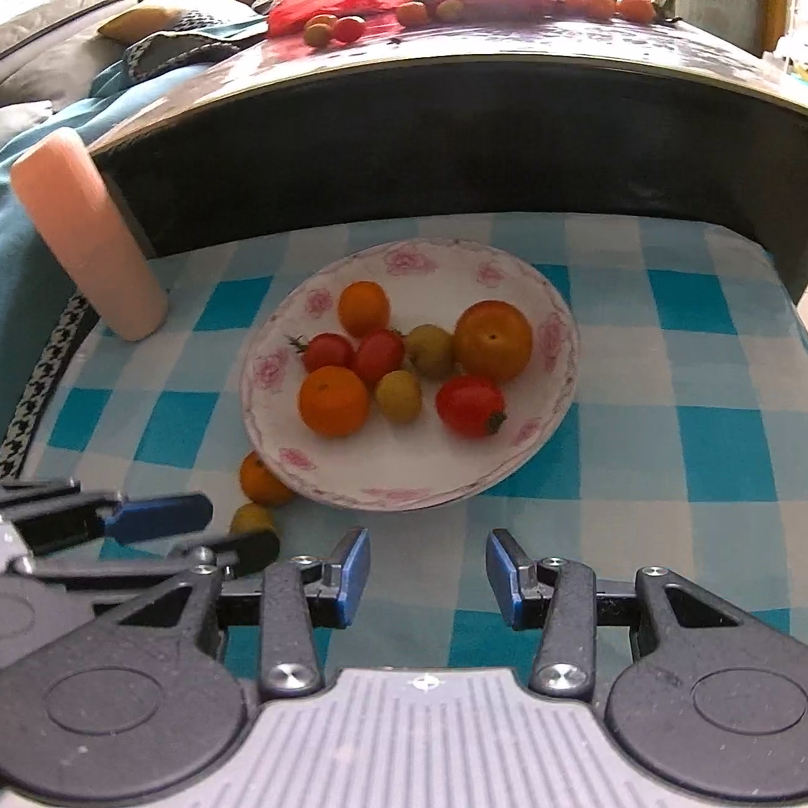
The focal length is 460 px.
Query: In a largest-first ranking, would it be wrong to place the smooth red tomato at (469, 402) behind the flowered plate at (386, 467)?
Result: no
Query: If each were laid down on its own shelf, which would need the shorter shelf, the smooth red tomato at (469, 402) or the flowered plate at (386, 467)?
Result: the smooth red tomato
